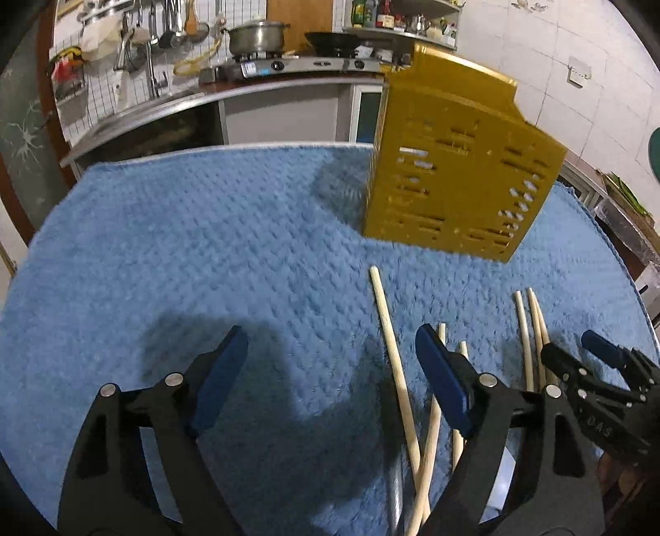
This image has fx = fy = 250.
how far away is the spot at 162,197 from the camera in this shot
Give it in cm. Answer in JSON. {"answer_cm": 24.1}
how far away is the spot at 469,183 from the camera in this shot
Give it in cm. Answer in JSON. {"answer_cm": 16.0}
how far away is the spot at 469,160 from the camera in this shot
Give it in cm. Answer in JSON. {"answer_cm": 14.7}
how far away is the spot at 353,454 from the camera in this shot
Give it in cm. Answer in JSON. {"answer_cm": 10.6}
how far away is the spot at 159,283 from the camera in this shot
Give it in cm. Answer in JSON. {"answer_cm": 16.7}
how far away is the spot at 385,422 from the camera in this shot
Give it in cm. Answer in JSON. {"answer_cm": 11.9}
